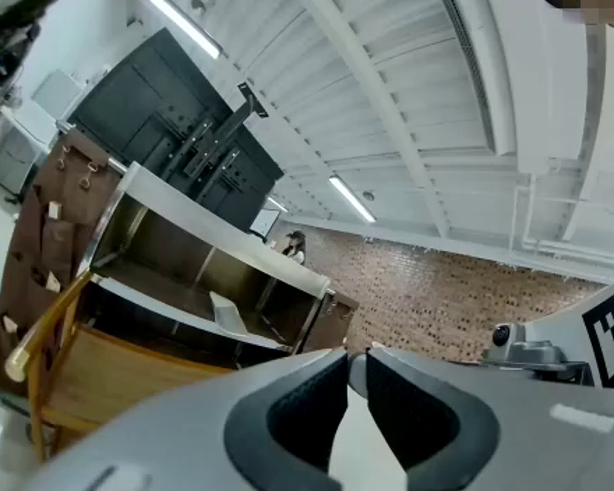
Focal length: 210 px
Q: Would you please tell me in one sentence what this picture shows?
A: It is a tilted, wide-angle view of an indoor room, with gripper fingers in the foreground, a wooden chair and open shelving on the left, a brick-patterned wall and a white ceiling with strip lights.
Q: How far away does the point at (223, 308) sit from the point where this was shot in centimeters? Number only.
A: 75
Q: Which of pixel (189, 136) and pixel (468, 336) is at the greater distance from the camera?
A: pixel (468, 336)
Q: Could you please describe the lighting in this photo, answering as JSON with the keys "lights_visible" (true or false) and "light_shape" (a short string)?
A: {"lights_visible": true, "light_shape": "long, narrow tubes or strips"}
Q: Pixel (330, 73) vs pixel (431, 236), which is nearer the lens?
A: pixel (330, 73)
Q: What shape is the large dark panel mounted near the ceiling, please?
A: It looks roughly rectangular.
